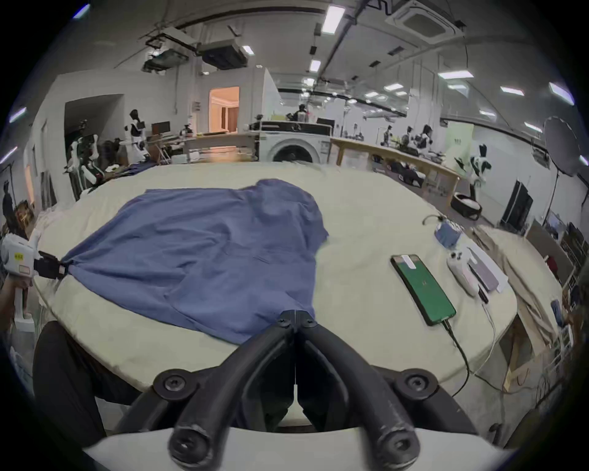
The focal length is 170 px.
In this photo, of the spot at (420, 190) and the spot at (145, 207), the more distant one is the spot at (420, 190).
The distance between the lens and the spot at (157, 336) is 15 cm.
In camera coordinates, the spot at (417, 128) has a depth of 425 cm.
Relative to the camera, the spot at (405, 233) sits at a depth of 42 cm.
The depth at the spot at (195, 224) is 35 cm.
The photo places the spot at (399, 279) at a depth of 28 cm.
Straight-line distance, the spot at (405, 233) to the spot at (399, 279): 20 cm.
